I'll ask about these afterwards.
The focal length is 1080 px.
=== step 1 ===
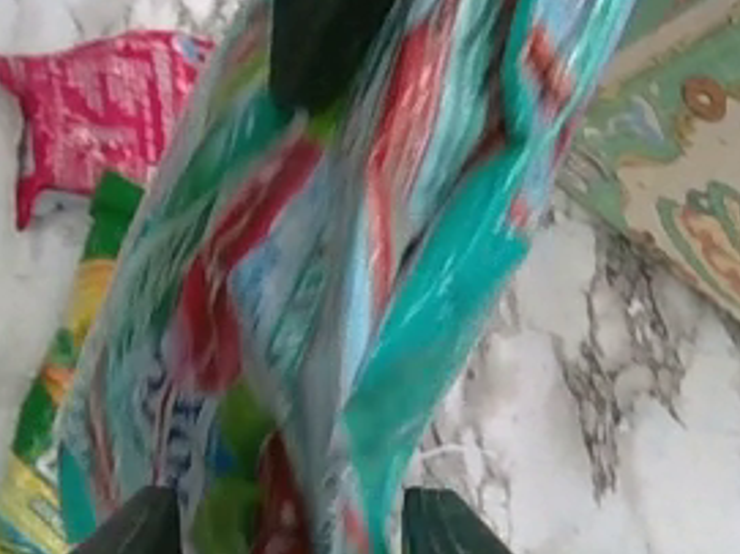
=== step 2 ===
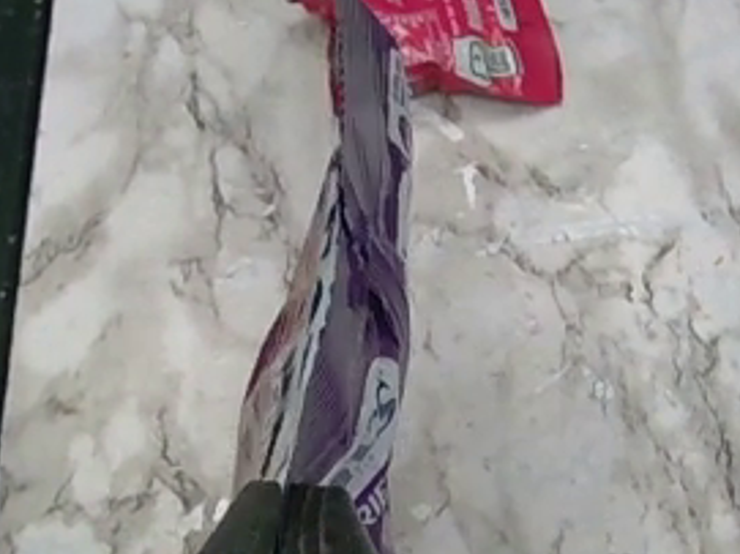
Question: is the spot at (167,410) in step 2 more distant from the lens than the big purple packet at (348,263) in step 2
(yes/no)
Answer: Yes

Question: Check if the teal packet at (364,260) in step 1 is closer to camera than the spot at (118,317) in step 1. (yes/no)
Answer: Yes

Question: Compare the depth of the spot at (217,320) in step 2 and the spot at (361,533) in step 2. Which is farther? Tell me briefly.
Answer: the spot at (217,320) in step 2

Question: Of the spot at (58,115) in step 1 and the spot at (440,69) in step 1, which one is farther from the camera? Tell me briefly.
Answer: It would be the spot at (58,115) in step 1.

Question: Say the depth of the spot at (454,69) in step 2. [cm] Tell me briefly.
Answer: 41.6 cm.

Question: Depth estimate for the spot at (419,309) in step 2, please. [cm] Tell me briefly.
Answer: Its depth is about 38.6 cm.

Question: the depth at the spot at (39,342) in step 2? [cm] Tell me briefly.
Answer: Somewhere near 40.0 cm.

